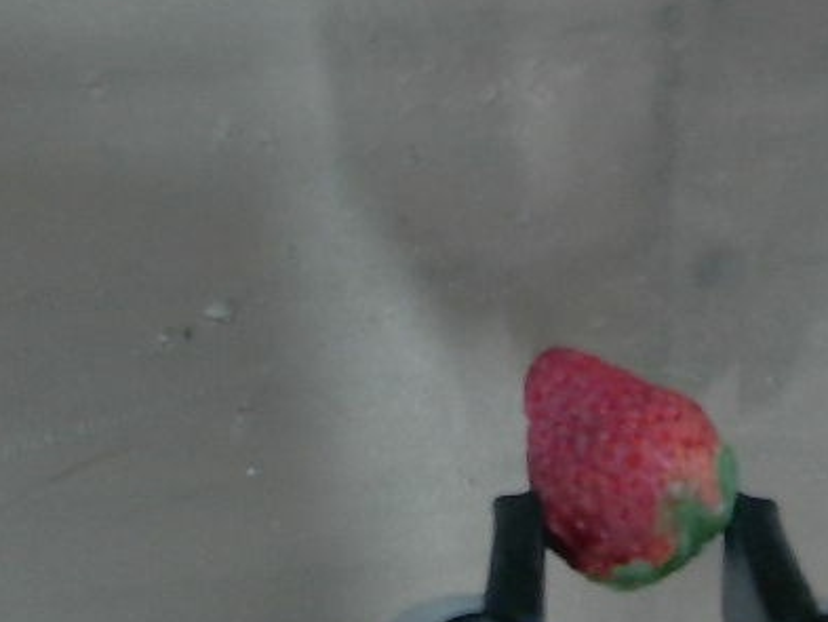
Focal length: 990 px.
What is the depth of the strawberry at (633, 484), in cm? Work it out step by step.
Actual size ≈ 3.3 cm
Endpoints: (526, 439), (724, 524)
Apparent size = √((724 − 526)² + (524 − 439)²) = 215 px
Distance = focal length × actual size ÷ apparent size = 990 × 3.3 ÷ 215 = 15.2 cm
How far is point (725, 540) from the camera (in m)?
0.146
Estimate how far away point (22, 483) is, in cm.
16.8
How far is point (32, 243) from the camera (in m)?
0.152
